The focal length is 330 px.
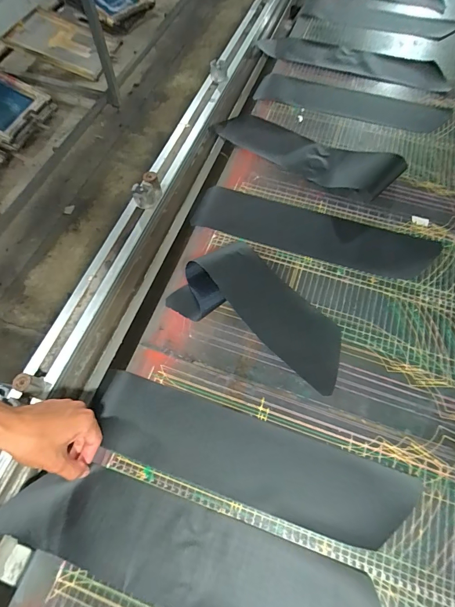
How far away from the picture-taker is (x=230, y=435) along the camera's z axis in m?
0.455

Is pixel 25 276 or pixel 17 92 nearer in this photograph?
pixel 25 276

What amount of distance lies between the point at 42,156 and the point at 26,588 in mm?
1763

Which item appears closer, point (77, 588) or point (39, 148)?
point (77, 588)

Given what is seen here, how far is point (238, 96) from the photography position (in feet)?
2.338

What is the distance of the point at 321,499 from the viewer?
42.1 cm

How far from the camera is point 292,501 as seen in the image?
1.380 feet

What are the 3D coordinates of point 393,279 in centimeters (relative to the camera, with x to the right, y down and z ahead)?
(27.5, -4.0, 54.7)

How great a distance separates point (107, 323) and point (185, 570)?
1.120 ft

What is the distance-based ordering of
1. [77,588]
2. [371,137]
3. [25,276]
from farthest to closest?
[25,276] > [371,137] > [77,588]

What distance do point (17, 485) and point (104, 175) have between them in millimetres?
1497

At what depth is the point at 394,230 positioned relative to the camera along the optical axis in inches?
23.00

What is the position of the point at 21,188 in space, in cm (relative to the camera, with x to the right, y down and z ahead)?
(-100.5, -55.8, 160.8)

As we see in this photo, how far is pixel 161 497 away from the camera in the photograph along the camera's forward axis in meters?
0.419

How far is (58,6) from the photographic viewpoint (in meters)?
1.759

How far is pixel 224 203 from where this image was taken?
24.19 inches

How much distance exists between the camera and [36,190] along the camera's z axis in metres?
1.594

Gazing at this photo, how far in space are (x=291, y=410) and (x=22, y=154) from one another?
1.799 meters

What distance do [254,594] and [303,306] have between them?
1.225ft

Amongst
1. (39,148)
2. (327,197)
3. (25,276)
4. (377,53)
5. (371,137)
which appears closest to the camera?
(327,197)

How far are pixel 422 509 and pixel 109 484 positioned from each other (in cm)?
39.7

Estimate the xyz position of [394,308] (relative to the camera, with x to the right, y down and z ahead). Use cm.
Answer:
(26.7, 0.8, 52.6)

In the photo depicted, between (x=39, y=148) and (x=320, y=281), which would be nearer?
(x=320, y=281)
